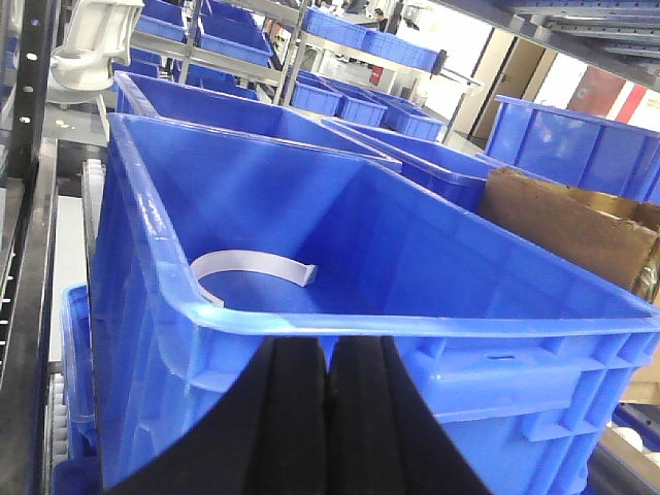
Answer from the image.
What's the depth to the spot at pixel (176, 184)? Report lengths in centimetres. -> 55.8 cm
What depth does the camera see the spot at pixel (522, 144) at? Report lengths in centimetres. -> 115.6 cm
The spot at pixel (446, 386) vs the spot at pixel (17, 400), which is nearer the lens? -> the spot at pixel (446, 386)
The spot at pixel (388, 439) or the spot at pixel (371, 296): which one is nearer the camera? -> the spot at pixel (388, 439)
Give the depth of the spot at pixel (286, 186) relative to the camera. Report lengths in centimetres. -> 61.9 cm
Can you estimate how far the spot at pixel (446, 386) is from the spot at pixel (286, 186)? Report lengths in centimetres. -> 41.8 cm
